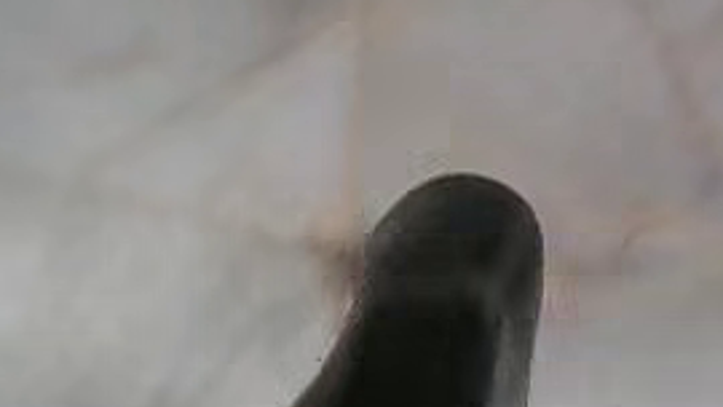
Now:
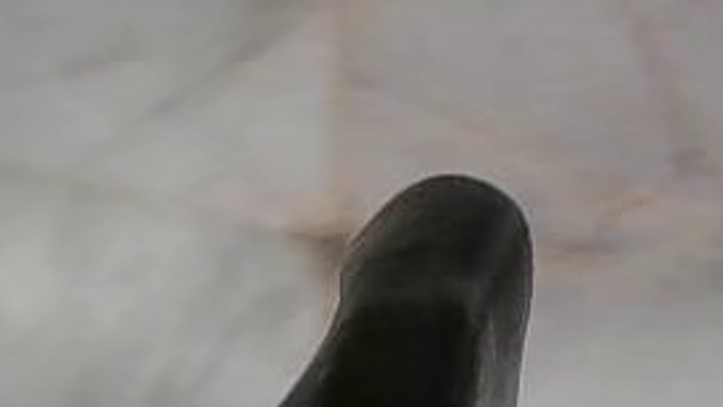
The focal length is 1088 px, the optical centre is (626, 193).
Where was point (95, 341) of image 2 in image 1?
[92, 352]
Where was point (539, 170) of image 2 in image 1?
[557, 188]
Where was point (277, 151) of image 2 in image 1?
[289, 162]
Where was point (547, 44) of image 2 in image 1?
[570, 61]
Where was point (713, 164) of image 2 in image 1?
out of view
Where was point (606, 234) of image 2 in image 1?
[623, 255]
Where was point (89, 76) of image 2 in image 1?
[98, 80]
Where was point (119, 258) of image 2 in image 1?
[121, 267]
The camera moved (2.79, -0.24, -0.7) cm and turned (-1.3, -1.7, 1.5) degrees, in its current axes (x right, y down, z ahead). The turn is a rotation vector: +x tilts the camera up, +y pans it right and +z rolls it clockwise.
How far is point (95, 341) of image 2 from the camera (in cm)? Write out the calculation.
Same point in image 1: (92, 352)
Lens distortion: small
Corrected for the turn = (92, 352) rotated by (1.3, 1.7, -1.5) degrees = (137, 338)
Disparity in x = 137 - 95 = 42 px
Pixels from centre = 137 - 626 = -489 px
Depth = (focal length * move right - pixels from centre * move ahead) / disparity = (1088 * 2.79 - (-489) * (-0.7)) / 42 = (3035.52 - 342.3) / 42 = 2693.22 / 42 = 64.1 cm
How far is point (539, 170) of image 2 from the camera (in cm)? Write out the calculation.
Same point in image 1: (557, 188)
Lens distortion: small
Corrected for the turn = (557, 188) rotated by (1.3, 1.7, -1.5) degrees = (589, 165)
Disparity in x = 589 - 539 = 50 px
Pixels from centre = 589 - 626 = -37 px
Depth = (focal length * move right - pixels from centre * move ahead) / disparity = (1088 * 2.79 - (-37) * (-0.7)) / 50 = (3035.52 - 25.9) / 50 = 3009.62 / 50 = 60.2 cm
